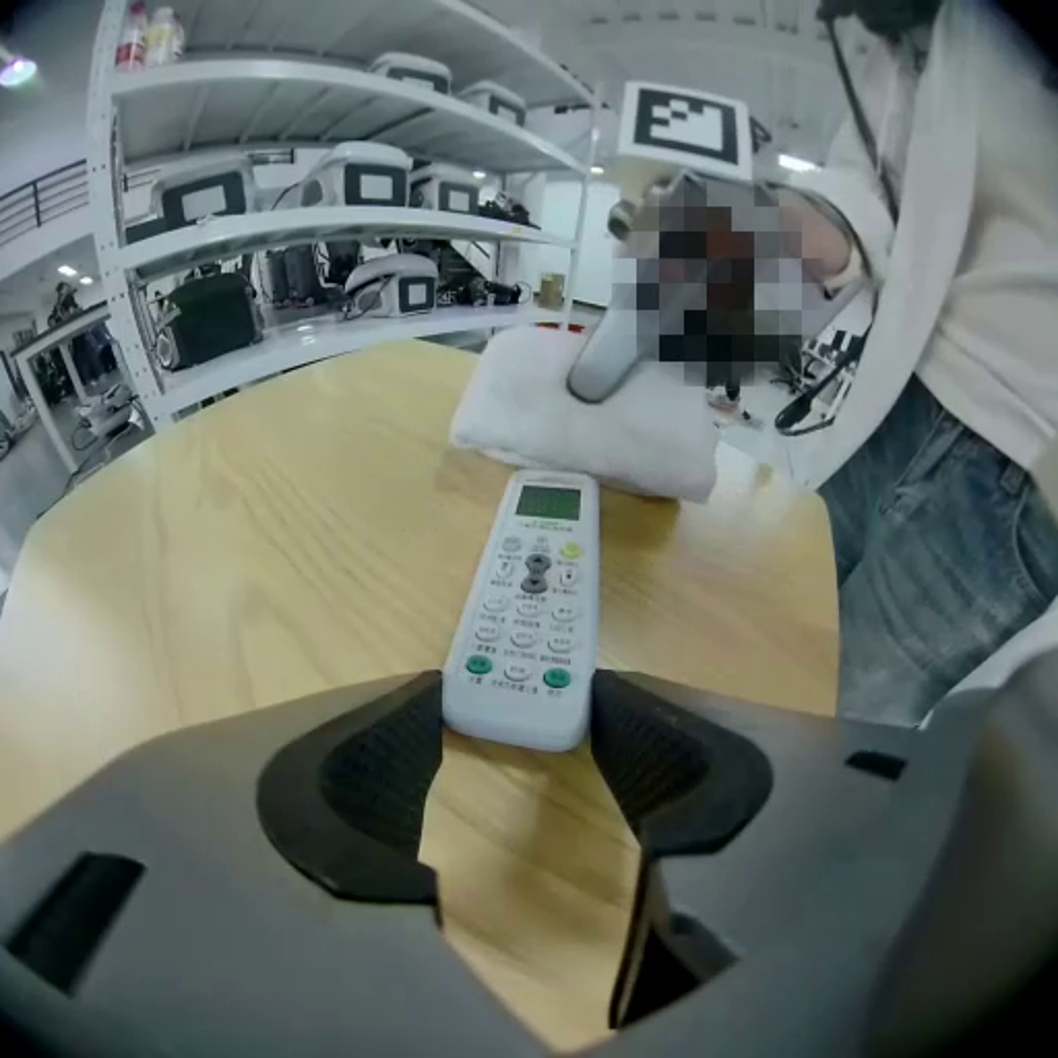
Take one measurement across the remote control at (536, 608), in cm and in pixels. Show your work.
Actual size ≈ 4.6 cm
Opposite edges: (467, 599), (598, 617)
Apparent size = √((598 − 467)² + (617 − 599)²) = 132 px
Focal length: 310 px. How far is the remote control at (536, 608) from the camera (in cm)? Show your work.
Depth = focal length × actual size ÷ apparent size = 310 × 4.6 ÷ 132 = 10.8 cm
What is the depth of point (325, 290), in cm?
356.2
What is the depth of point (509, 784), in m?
0.09
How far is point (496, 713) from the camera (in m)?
0.08
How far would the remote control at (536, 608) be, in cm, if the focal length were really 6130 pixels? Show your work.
Depth = focal length × actual size ÷ apparent size = 6130 × 4.6 ÷ 132 = 213.6 cm
